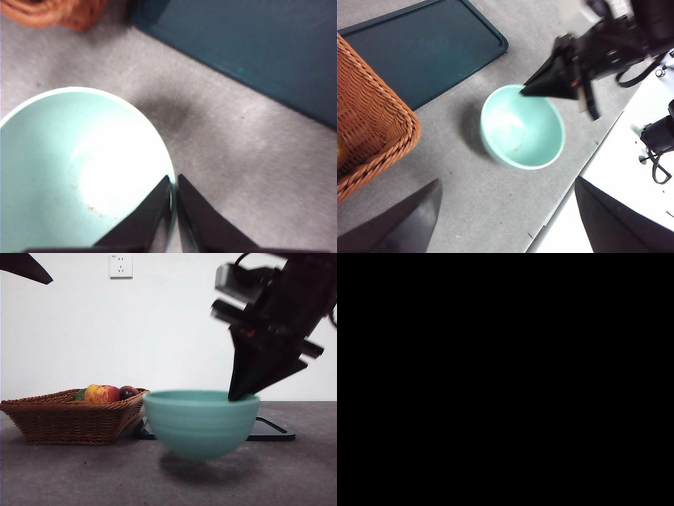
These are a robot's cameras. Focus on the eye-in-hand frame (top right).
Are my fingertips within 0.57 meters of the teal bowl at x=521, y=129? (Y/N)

Y

